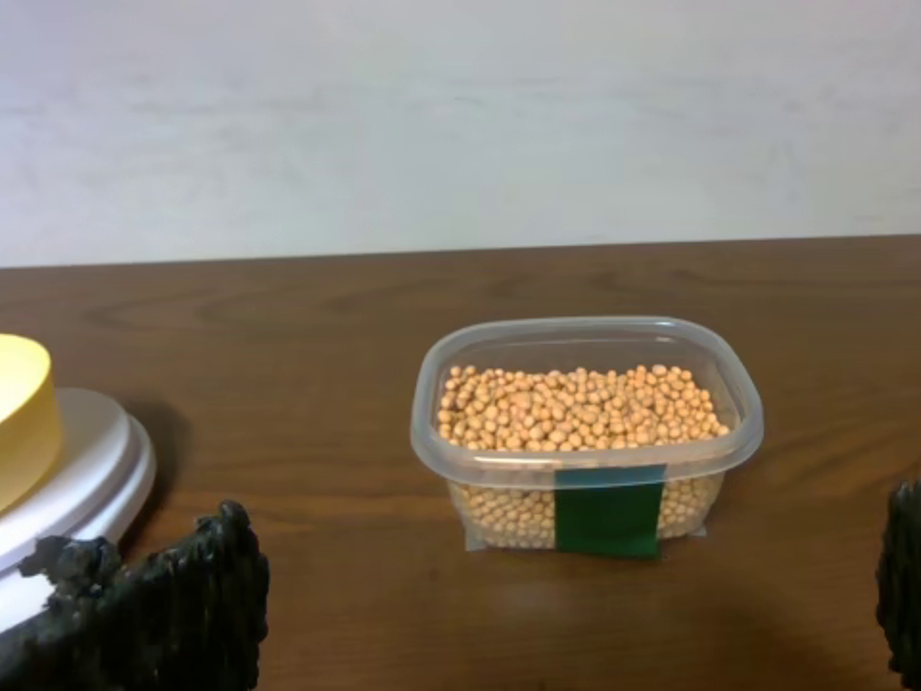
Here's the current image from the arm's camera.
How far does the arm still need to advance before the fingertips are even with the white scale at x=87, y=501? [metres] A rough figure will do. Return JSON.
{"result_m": 0.15}

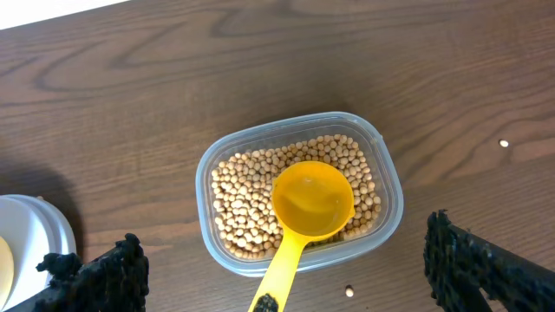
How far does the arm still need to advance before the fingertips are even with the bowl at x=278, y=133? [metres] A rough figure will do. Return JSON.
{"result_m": 0.16}

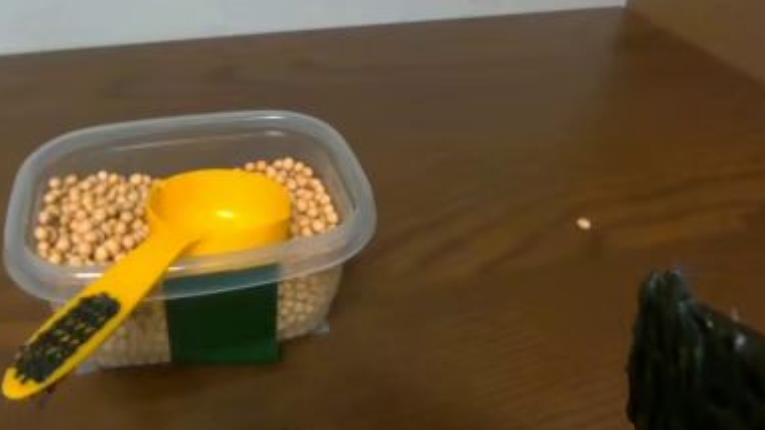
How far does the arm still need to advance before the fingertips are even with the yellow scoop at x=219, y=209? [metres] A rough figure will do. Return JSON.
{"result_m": 0.19}

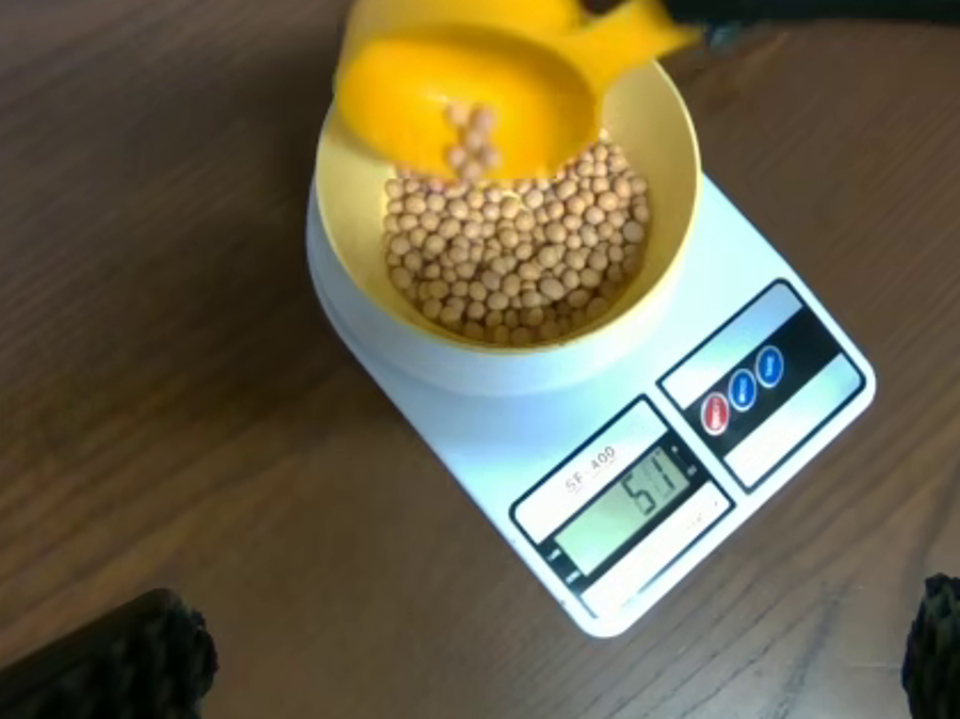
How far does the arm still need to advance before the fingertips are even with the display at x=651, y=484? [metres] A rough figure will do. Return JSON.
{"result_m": 0.16}

